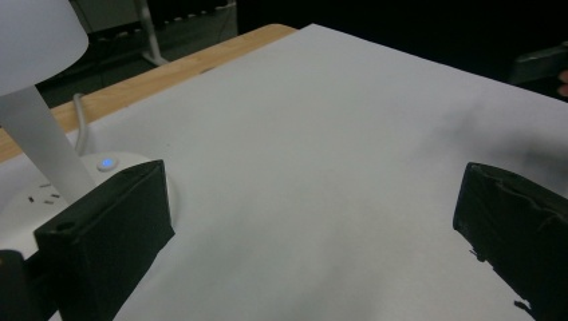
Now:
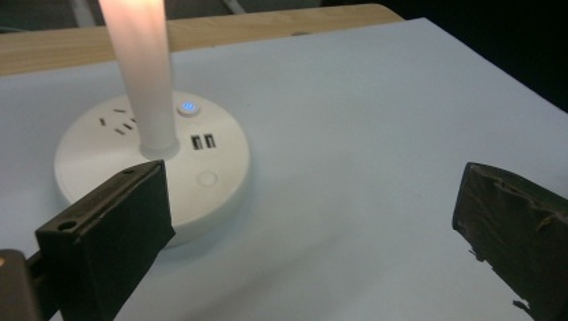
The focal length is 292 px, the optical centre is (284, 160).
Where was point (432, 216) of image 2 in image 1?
[343, 182]
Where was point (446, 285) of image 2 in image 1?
[364, 231]
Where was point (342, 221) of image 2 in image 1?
[267, 211]
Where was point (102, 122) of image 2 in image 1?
[31, 199]
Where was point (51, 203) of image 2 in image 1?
hidden
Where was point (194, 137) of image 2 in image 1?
hidden
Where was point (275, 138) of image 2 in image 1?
[197, 164]
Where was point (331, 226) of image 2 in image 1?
[259, 218]
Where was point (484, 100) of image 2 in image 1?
[374, 76]
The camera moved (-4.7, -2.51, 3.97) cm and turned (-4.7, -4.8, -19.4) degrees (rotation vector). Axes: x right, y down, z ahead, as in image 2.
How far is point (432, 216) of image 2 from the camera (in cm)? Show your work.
Match in image 1: (343, 182)
Lens distortion: small
Without the rotation = (343, 182) rotated by (4.7, 4.8, 19.4) degrees = (361, 181)
Shift in x = 361 - 432 = -71 px
Pixels from centre = 361 - 284 = 77 px
Depth = (focal length * move right - pixels from centre * move ahead) / shift = (292 * (-4.7) - 77 * 3.97) / (-71) = (-1372.4 - 305.69) / (-71) = -1678.09 / (-71) = 23.6 cm
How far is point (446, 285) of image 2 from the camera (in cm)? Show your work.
Match in image 1: (364, 231)
Lens distortion: small
Without the rotation = (364, 231) rotated by (4.7, 4.8, 19.4) degrees = (364, 234)
Shift in x = 364 - 446 = -82 px
Pixels from centre = 364 - 284 = 80 px
Depth = (focal length * move right - pixels from centre * move ahead) / shift = (292 * (-4.7) - 80 * 3.97) / (-82) = (-1372.4 - 317.6) / (-82) = -1690 / (-82) = 20.6 cm
